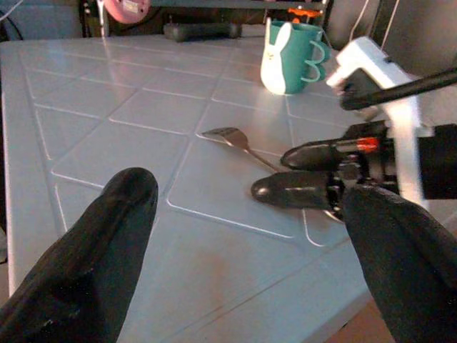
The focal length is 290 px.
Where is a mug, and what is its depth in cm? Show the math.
Pixel: (289, 66)
Opposite edges: (263, 55), (322, 62)
Apparent size = sqrt((322 - 263)^2 + (62 - 55)^2) = 59 px
Actual size: about 8.6 cm
Depth = focal length * actual size / apparent size = 290 * 8.6 / 59 = 42.3 cm
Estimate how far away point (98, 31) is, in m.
0.672
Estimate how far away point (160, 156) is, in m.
0.265
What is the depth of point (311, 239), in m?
0.196
